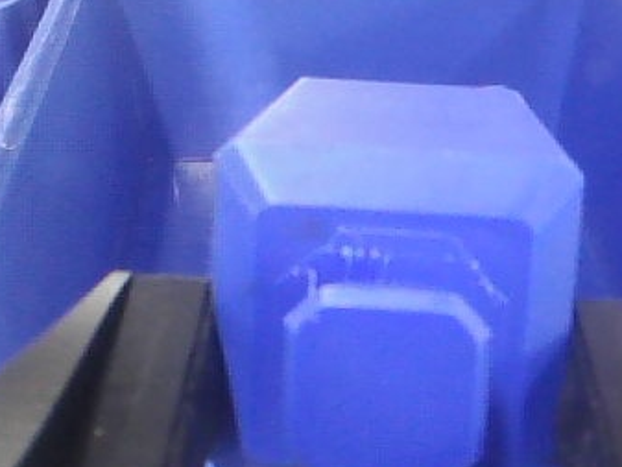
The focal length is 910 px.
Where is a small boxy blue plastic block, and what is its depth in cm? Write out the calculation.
Position in the image: (395, 229)
Opposite edges: (213, 275), (572, 291)
Size in the image = sqrt((572 - 213)**2 + (291 - 275)**2) = 359 px
Physical size ~ 4.0 cm
Depth = focal length * physical size / size in the image = 910 * 4.0 / 359 = 10.1 cm
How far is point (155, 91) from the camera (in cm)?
63.1
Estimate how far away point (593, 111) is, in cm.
58.6
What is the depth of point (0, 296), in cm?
36.7
